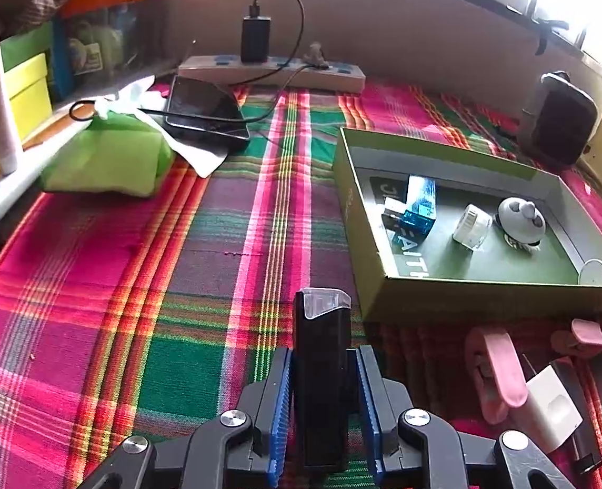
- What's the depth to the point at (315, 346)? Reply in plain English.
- The camera is 10.3cm from the point at (315, 346).
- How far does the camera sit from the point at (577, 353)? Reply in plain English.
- Maybe 14.3cm.
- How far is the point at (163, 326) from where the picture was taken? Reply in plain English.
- Somewhere near 14.5cm.
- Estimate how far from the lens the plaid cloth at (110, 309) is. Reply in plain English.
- 14.7cm or so.
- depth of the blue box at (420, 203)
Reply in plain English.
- Somewhere near 20.5cm.
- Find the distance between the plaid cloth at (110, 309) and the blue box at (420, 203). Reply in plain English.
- Somewhere around 19.8cm.
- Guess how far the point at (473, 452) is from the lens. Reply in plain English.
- Close to 5.8cm.
